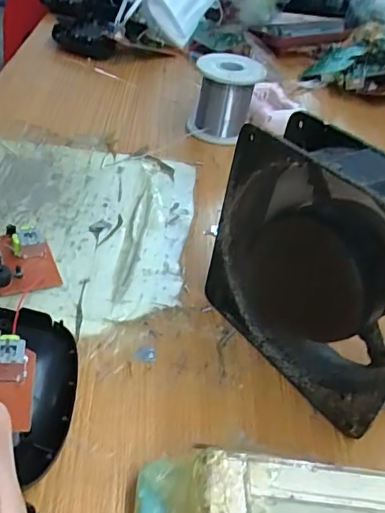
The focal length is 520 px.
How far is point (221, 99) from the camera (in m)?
0.455
